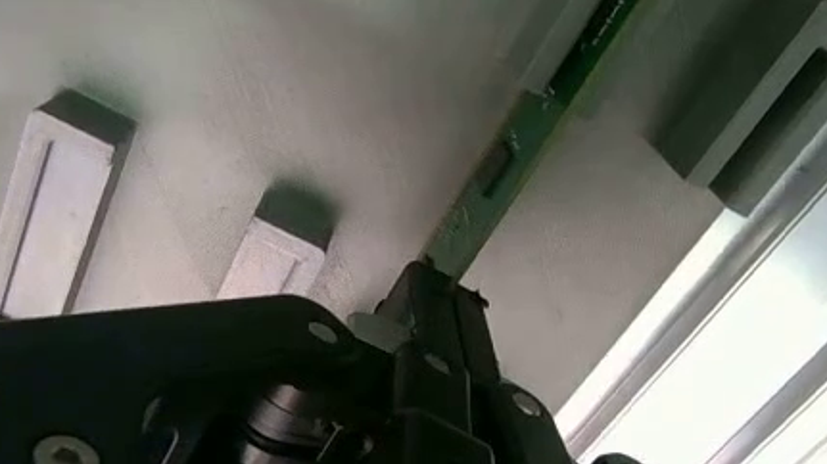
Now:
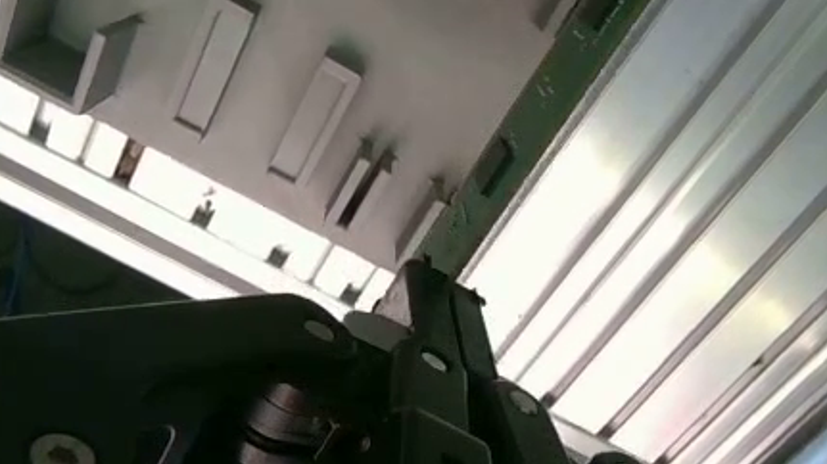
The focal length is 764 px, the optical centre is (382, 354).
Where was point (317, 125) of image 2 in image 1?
hidden
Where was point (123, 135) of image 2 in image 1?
out of view
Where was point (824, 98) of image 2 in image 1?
out of view
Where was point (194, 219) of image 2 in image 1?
hidden
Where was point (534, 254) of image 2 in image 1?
out of view
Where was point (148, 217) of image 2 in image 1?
out of view
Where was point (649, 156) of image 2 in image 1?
out of view
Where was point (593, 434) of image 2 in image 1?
out of view
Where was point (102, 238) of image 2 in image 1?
out of view
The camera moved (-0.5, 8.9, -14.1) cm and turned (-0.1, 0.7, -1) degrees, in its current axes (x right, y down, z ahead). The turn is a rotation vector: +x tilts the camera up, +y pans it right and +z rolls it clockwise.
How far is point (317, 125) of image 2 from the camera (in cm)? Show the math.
Match in image 1: hidden, so can't triangulate
Depth ≈ 31.4 cm
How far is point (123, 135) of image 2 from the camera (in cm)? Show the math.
Match in image 1: out of view, so can't triangulate
Depth ≈ 33.1 cm
